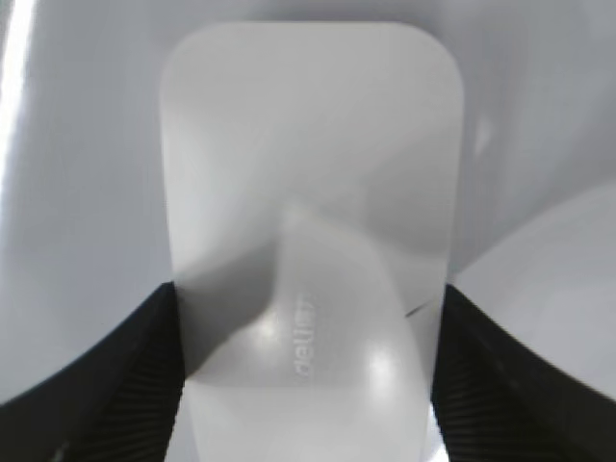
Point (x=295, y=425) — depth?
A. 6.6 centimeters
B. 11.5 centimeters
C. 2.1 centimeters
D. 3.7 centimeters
B. 11.5 centimeters
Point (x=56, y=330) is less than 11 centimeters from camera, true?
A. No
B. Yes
A. No
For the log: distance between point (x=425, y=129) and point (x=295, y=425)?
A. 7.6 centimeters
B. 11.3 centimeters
A. 7.6 centimeters
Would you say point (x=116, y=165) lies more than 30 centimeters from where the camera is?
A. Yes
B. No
B. No
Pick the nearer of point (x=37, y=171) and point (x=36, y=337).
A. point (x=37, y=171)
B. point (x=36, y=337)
A. point (x=37, y=171)
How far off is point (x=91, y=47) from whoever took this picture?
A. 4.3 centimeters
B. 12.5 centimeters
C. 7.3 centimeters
B. 12.5 centimeters
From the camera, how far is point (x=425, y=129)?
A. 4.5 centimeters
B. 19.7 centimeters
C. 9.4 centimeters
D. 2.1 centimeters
C. 9.4 centimeters
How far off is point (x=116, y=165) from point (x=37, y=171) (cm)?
2.5 centimeters.
